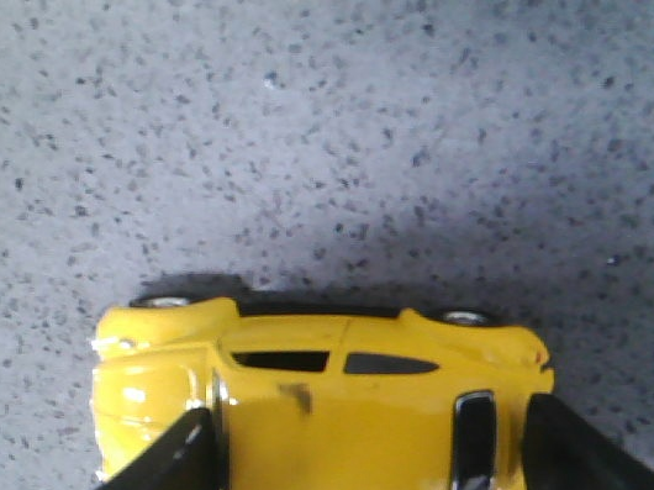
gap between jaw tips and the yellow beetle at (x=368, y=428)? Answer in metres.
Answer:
0.008
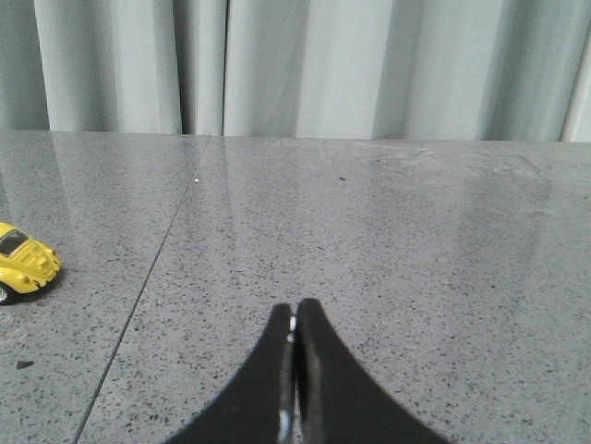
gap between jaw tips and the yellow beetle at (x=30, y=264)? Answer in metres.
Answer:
0.233
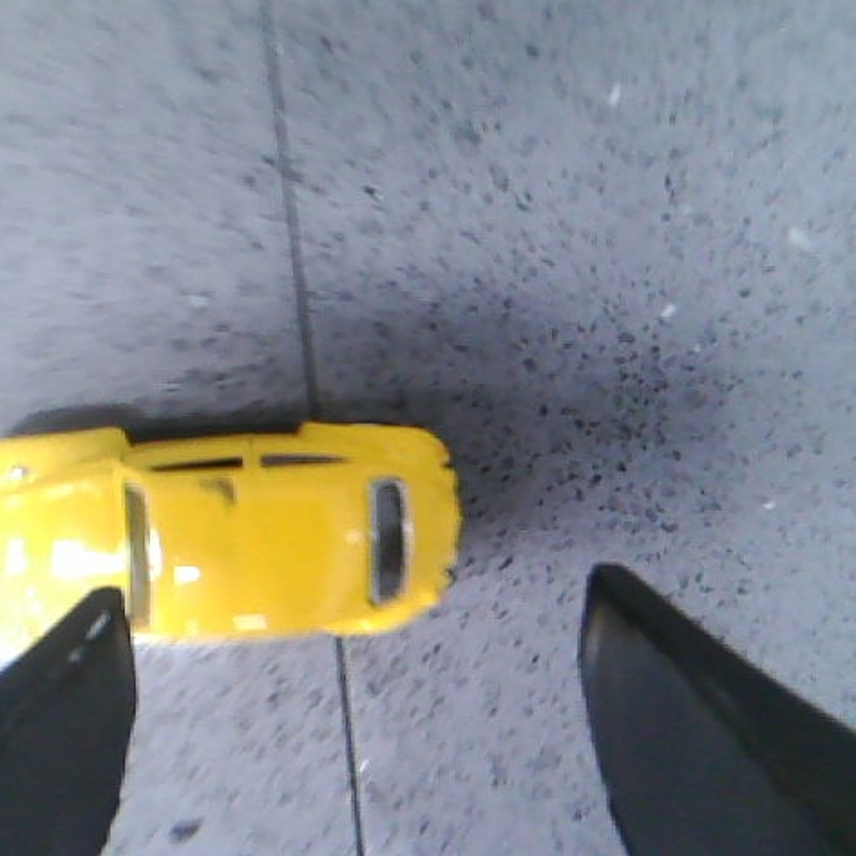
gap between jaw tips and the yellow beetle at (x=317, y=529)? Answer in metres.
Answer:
0.051
